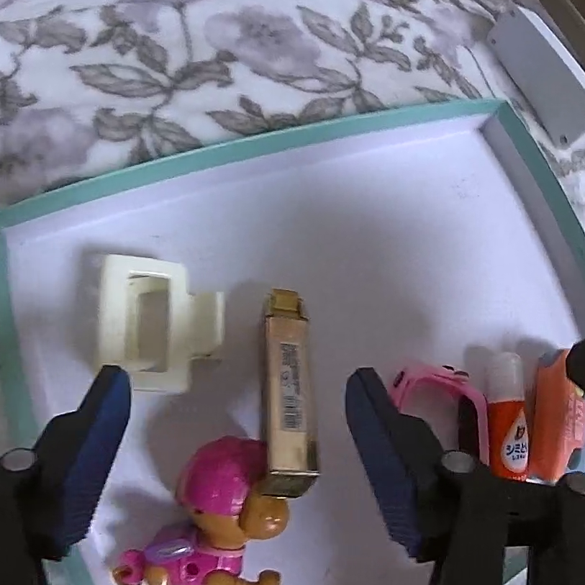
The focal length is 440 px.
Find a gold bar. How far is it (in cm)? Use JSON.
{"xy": [288, 391], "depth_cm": 13.8}
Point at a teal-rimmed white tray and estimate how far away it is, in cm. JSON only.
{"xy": [543, 183], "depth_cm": 21.3}
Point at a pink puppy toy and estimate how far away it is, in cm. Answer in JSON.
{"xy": [212, 535], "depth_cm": 13.0}
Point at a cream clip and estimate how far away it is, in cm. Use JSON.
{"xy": [147, 327], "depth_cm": 16.1}
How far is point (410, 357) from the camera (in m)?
0.189
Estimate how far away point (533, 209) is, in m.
0.224
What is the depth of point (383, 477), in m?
0.082
